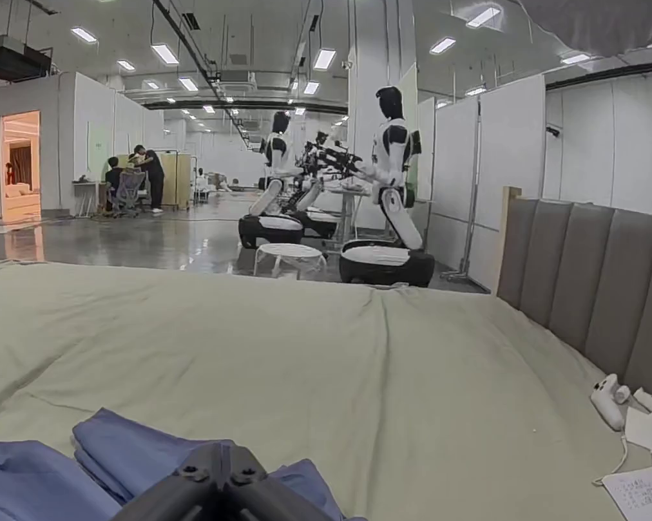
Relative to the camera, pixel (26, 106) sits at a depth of 5.4 meters.
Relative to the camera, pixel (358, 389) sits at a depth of 0.5 meters.
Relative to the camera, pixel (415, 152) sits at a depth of 2.7 meters.
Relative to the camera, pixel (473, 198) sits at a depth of 3.5 meters.
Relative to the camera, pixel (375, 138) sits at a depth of 2.8 meters.
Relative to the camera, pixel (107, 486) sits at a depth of 0.3 meters.
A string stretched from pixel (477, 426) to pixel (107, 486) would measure 0.5 meters.
